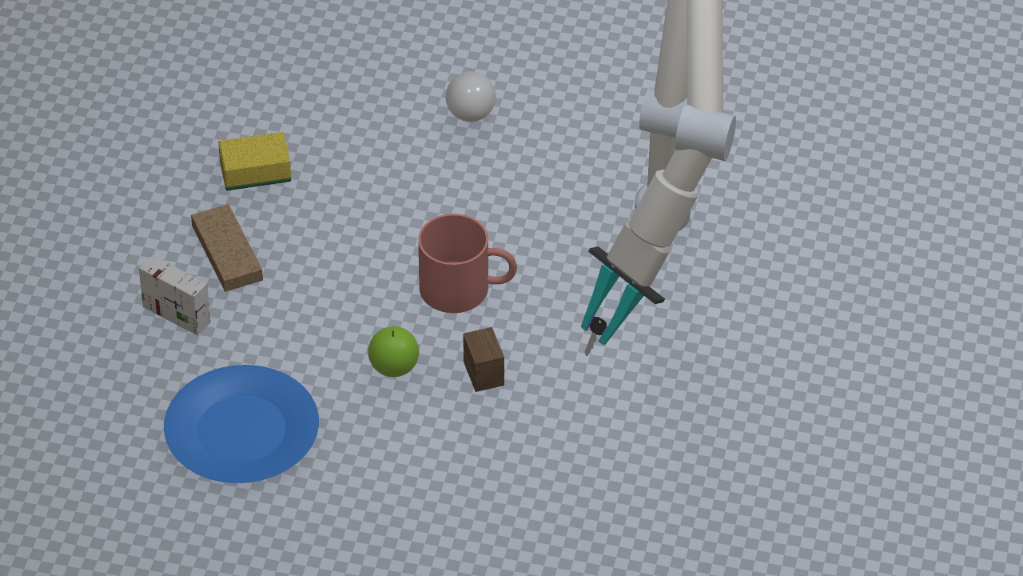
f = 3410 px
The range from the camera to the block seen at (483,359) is 13.7ft.
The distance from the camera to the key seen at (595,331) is 13.5ft.
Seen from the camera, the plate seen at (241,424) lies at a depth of 13.7ft.
